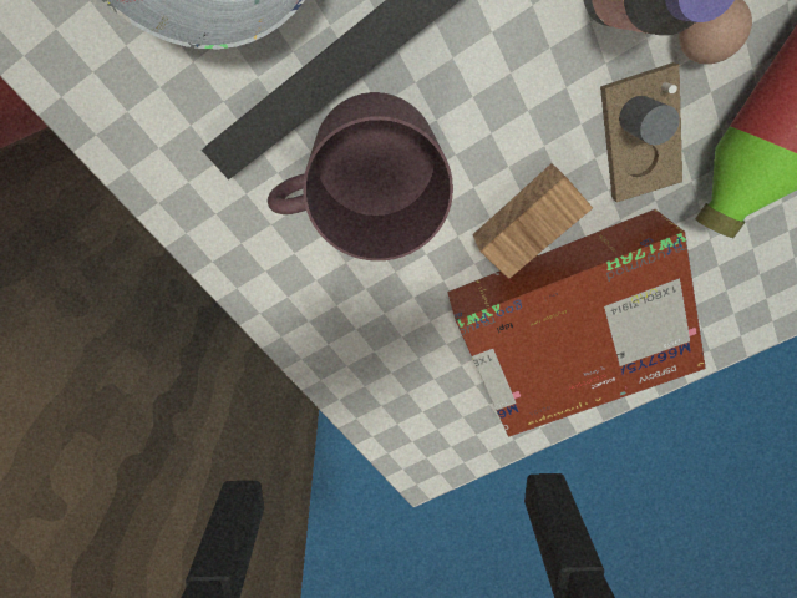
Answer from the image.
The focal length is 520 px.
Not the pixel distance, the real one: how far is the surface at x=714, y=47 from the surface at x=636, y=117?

5.6 cm

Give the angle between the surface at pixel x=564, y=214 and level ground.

0 deg

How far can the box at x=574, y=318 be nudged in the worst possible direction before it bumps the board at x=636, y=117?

2.0 cm

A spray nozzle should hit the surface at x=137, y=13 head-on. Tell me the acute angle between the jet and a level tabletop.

8 deg

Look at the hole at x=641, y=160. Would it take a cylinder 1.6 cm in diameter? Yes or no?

yes

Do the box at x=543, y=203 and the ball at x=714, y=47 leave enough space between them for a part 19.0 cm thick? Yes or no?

no

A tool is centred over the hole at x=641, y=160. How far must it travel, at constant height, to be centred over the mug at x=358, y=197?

19.5 cm

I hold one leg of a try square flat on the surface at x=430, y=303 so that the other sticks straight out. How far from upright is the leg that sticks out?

0 deg

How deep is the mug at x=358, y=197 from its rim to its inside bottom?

7.2 cm

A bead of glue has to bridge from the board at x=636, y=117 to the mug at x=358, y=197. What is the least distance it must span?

12.0 cm

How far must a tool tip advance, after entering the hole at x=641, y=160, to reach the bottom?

0.6 cm

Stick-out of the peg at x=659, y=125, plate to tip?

3.3 cm

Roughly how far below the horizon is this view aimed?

59 deg

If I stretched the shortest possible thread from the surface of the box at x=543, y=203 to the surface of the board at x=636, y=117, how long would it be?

2.5 cm

